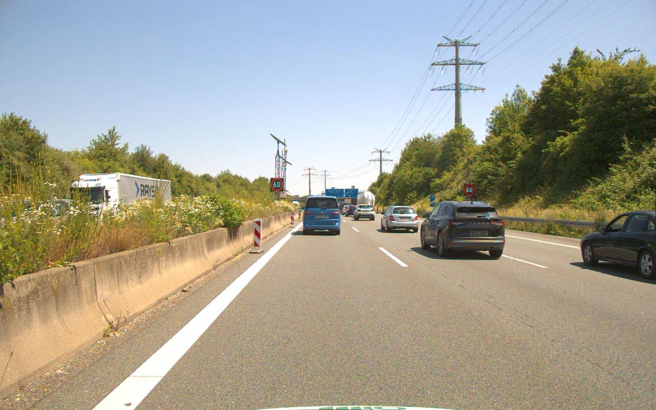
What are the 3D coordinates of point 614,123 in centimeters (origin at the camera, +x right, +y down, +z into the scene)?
(1946, -516, 3820)

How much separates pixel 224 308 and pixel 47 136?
54954 mm

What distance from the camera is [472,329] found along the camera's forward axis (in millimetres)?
6870

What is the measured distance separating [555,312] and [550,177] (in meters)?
40.1

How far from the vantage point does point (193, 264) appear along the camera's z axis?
11.0 m

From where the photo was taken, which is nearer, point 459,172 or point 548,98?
point 548,98

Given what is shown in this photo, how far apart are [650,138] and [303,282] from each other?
34.7m

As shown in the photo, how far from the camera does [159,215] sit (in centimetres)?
1000

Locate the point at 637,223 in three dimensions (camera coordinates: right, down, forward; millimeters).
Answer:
(6825, 467, 12405)

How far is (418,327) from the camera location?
277 inches

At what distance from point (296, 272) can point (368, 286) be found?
2.48 m

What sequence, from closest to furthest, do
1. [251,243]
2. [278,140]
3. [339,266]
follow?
[339,266] → [251,243] → [278,140]

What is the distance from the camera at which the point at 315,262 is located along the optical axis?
564 inches

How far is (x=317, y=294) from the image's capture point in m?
9.38

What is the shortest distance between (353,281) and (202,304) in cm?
356

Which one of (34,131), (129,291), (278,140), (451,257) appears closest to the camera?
(129,291)

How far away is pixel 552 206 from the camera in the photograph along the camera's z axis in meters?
37.4

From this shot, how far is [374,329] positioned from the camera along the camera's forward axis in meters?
6.77

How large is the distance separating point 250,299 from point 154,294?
1449 mm

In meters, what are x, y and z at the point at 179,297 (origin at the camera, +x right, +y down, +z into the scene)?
(-2.48, 1.48, 8.93)

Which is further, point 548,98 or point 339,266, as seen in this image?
point 548,98

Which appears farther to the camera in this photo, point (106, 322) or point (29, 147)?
point (29, 147)

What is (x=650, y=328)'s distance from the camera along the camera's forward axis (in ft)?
22.7
